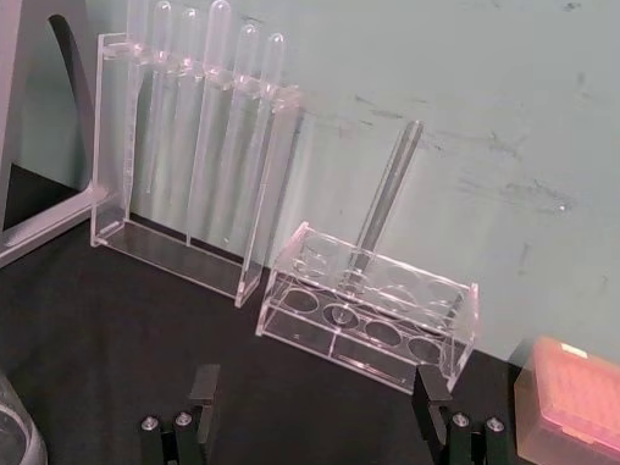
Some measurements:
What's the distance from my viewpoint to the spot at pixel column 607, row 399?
34.6 centimetres

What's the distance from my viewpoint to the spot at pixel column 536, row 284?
40.4 centimetres

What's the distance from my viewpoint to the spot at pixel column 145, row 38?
36.5 centimetres

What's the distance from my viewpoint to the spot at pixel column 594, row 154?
35.0 centimetres

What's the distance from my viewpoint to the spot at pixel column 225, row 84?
35.1 centimetres

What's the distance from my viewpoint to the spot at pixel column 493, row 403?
39.2 centimetres

